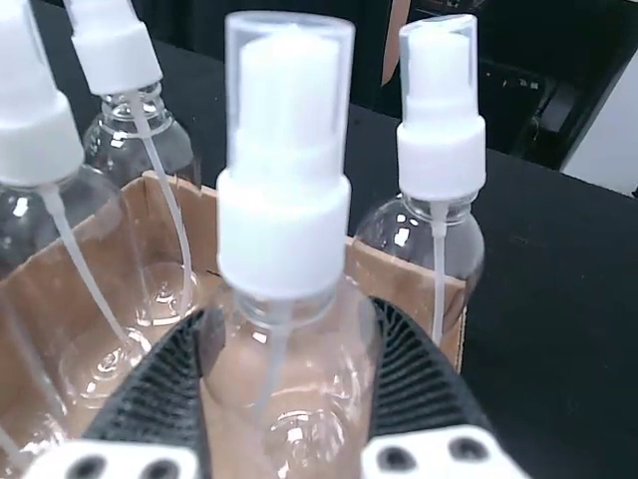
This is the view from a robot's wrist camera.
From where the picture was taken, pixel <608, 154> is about 1.343 metres away.
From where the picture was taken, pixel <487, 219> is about 0.284 metres away.
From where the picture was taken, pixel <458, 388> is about 0.091 metres away.
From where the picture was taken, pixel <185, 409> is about 0.088 metres away.
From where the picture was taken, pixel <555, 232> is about 0.283 metres away.
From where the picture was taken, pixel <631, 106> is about 1.338 metres away.
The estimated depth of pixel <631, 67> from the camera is 1.395 metres.
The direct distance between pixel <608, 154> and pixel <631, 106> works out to 0.157 metres.
